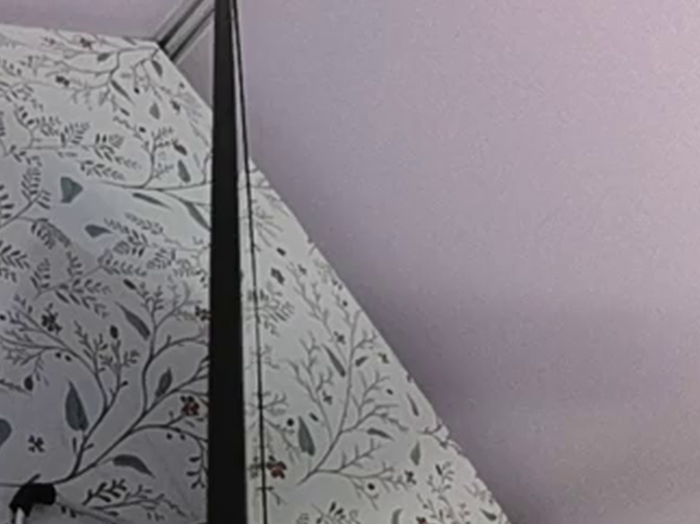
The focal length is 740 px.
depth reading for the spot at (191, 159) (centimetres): 66.7
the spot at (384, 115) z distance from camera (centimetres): 74.9
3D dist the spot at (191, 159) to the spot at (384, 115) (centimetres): 20.5
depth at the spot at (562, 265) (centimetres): 69.9
